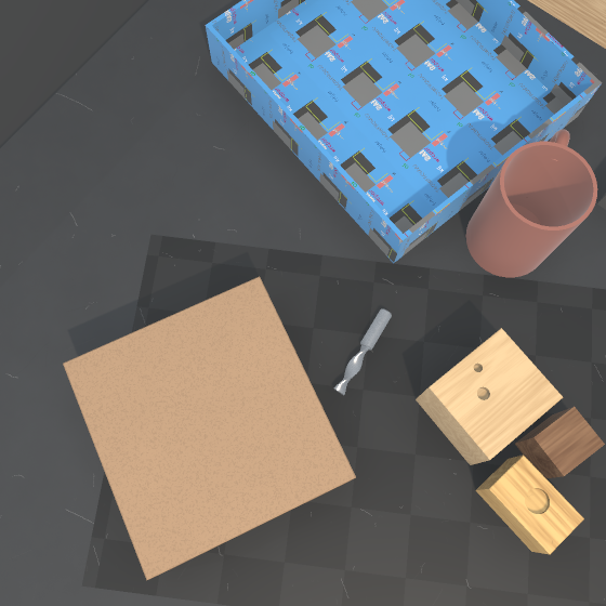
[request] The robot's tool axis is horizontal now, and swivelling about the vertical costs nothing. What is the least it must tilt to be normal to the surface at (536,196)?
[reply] ~0 deg
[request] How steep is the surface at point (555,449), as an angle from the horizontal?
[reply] ~0 deg
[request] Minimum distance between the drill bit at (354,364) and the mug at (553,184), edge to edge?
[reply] ~9 cm
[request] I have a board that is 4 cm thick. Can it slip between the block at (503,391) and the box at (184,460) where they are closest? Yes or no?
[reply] yes
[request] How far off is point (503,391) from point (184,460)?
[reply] ~24 cm
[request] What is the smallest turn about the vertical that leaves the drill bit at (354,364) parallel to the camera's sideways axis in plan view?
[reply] ~59 deg
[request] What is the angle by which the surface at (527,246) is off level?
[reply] ~90 deg
